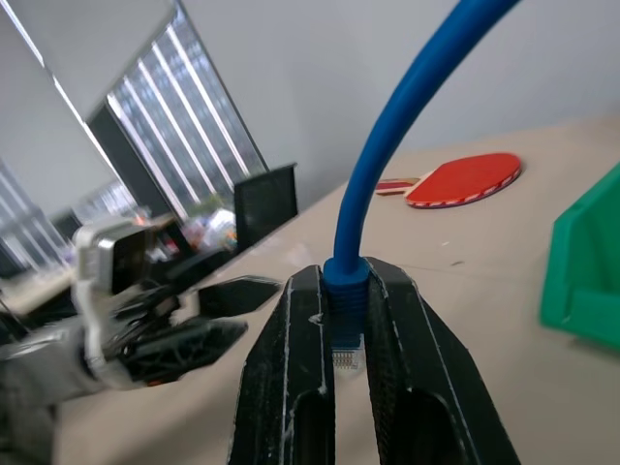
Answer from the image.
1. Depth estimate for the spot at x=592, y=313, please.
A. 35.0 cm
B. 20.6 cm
B
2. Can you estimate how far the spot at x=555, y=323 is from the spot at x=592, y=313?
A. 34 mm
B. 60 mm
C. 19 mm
C
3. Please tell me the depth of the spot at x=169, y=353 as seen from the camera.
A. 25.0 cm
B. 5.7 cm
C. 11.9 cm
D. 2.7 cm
A
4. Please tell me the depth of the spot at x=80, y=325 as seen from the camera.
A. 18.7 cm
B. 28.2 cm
B
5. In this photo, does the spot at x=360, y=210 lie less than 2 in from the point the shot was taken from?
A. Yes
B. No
B
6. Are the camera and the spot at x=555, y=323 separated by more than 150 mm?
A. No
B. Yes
B
